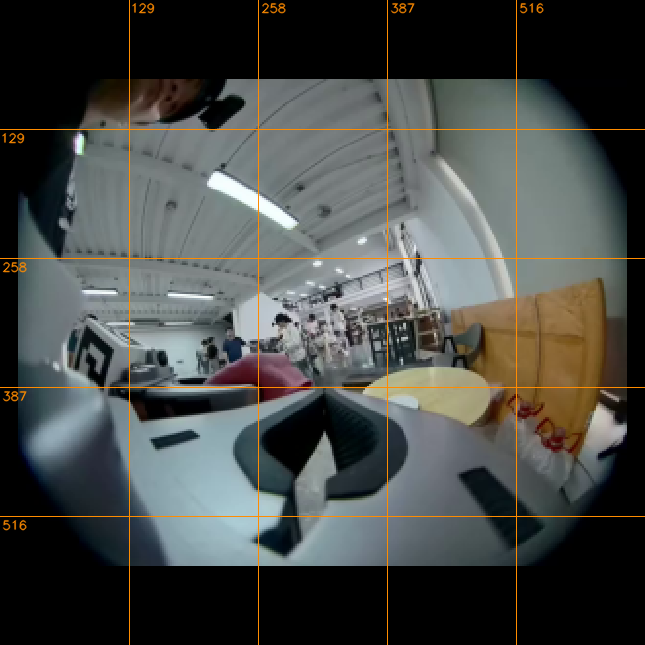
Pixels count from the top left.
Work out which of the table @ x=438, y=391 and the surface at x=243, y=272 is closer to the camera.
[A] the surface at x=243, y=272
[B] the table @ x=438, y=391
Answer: B
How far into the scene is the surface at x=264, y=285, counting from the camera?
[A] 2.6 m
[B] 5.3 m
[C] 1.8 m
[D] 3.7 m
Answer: D
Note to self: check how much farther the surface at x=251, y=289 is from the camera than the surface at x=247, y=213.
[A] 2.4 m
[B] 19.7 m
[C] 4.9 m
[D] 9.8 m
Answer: A
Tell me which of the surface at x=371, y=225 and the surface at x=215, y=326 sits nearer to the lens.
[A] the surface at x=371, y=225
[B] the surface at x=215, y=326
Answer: A
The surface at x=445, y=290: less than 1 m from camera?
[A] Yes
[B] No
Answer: B
